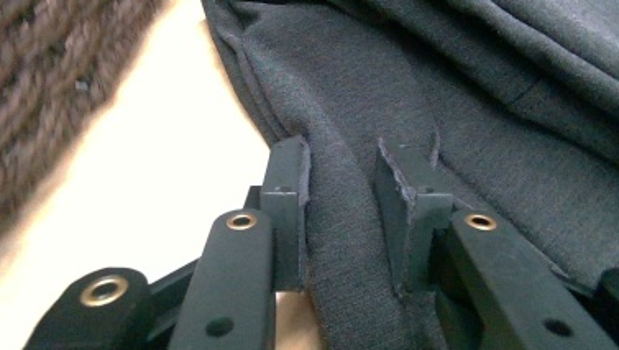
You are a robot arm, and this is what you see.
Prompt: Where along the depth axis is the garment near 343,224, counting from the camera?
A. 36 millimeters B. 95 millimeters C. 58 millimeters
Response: B. 95 millimeters

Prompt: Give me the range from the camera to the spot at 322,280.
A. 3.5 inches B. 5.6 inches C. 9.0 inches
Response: A. 3.5 inches

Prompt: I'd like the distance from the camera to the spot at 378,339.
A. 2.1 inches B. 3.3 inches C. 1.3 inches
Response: B. 3.3 inches

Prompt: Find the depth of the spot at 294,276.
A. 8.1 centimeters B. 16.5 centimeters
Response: A. 8.1 centimeters

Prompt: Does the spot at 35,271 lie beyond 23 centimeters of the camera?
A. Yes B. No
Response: B. No

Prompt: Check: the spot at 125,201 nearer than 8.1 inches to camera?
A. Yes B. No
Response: A. Yes

